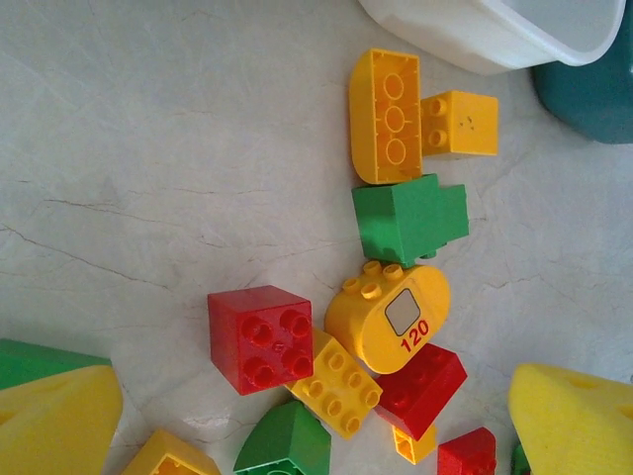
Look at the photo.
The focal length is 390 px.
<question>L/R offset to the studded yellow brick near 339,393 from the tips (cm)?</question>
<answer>right 1.3 cm</answer>
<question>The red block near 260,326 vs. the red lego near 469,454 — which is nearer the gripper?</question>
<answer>the red block</answer>
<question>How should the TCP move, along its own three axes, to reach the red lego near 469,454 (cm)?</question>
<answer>right 10.2 cm; down 16.2 cm; forward 9.4 cm</answer>
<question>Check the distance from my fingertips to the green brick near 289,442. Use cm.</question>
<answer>9.3 cm</answer>
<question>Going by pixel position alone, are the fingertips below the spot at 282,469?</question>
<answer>no</answer>
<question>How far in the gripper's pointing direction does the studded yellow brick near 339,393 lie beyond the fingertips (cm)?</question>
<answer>6.8 cm</answer>
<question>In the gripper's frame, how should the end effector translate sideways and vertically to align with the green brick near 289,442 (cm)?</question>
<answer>left 1.0 cm; down 8.1 cm</answer>
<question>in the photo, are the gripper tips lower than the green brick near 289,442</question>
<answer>no</answer>
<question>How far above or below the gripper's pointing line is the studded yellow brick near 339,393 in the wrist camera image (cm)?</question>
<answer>down 7.7 cm</answer>
